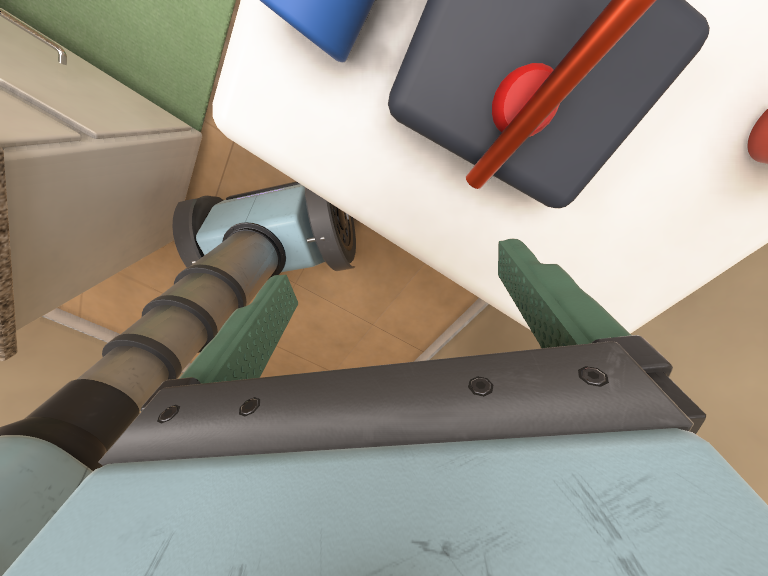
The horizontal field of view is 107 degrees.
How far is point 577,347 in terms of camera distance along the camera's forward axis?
60 millimetres

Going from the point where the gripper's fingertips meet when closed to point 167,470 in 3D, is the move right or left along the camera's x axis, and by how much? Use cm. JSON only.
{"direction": "left", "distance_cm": 4.4}

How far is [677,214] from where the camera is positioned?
310mm

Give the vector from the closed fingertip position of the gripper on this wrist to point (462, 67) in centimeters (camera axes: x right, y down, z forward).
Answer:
(5.1, -14.5, 4.4)

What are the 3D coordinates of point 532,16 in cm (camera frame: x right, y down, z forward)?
(9.5, -17.3, 18.2)

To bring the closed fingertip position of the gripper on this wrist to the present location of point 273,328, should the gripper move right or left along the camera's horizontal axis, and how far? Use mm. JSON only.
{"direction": "left", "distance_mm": 55}

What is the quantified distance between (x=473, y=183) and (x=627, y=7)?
0.12 metres

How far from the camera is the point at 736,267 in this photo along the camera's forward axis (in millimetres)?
627

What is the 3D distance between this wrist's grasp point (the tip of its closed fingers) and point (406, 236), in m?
0.19

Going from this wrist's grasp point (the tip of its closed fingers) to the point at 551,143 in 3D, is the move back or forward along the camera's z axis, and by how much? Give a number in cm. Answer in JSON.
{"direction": "forward", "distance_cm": 6.6}

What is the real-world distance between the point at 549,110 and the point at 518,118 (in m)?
0.02

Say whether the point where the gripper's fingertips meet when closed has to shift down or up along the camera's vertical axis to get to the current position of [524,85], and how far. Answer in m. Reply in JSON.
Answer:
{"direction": "up", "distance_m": 0.126}

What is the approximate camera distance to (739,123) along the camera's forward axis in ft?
0.87

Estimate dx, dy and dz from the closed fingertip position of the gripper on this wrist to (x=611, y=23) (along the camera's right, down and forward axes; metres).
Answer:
(0.106, -0.120, -0.016)

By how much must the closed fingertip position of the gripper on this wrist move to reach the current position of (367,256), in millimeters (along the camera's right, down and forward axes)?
(-79, -137, 1150)

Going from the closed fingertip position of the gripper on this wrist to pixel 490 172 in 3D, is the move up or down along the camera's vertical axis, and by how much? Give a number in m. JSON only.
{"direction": "up", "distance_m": 0.081}

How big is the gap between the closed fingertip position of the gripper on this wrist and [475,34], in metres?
0.17

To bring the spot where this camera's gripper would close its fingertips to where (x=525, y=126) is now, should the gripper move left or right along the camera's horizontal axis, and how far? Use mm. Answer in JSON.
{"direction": "right", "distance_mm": 88}

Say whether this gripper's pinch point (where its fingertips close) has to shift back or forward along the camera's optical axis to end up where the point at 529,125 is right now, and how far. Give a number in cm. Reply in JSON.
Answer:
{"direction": "forward", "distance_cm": 3.0}

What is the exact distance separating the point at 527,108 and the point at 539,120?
1.1cm
